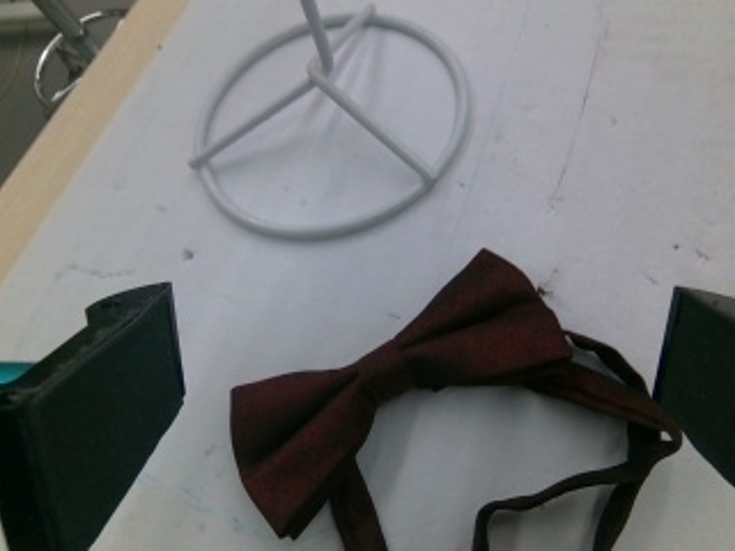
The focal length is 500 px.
Depth-wise, which is further back, point (476, 113) or point (586, 492)? -> Point (476, 113).
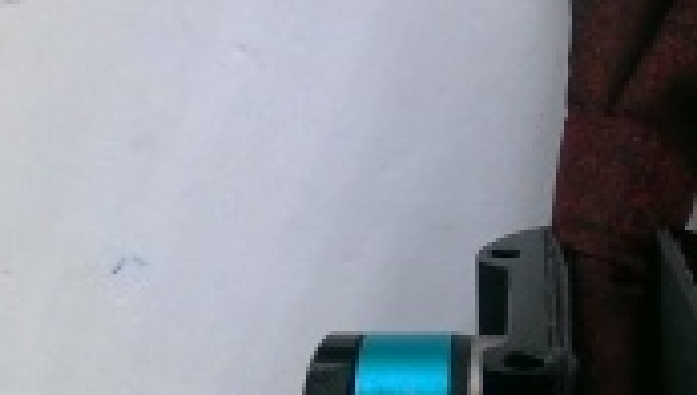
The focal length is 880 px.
Depth-wise, which is further back, point (235, 171) or point (670, 384)? -> Point (235, 171).
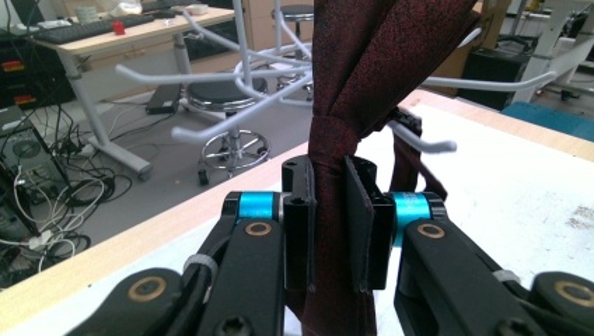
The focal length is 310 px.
Depth-wise, which is further back, point (31, 74) or point (45, 294)? -> Point (31, 74).
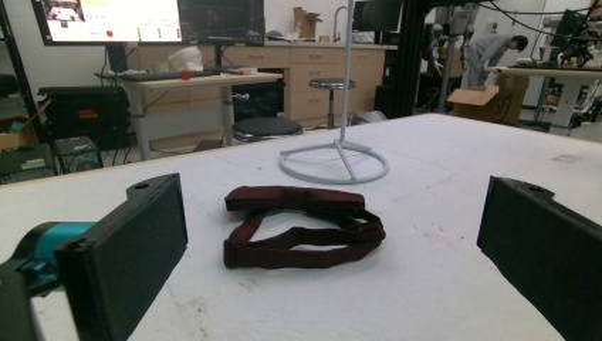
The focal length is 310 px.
Depth-wise, which is further back, point (57, 76) or point (382, 19)? -> Point (382, 19).
